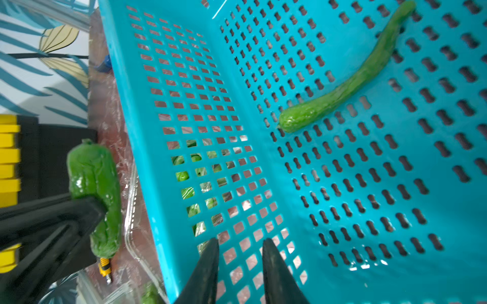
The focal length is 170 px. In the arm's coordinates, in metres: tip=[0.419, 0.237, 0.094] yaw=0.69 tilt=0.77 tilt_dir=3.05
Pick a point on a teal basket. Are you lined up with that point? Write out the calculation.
Teal basket: at (362, 191)
Where the gripper would land if lowered vertically: (282, 216)
Gap right in the image ≈ 0.057 m
Gap up in the image ≈ 0.024 m
Image right, in the arm's axes = (cos(yaw), sin(yaw)) = (cos(0.69), sin(0.69)) = (0.771, 0.637)
Image up, in the arm's axes = (-sin(yaw), cos(yaw)) = (-0.637, 0.771)
Move = gap right · image right + gap up · image up = 0.057 · (0.771, 0.637) + 0.024 · (-0.637, 0.771) = (0.029, 0.055) m
Target = tip + move = (0.419, 0.237) + (0.029, 0.055) = (0.448, 0.292) m
Distance to move = √(0.029² + 0.055²) = 0.062 m
Lined up (within 0.02 m)? 0.062 ≥ 0.02, so no
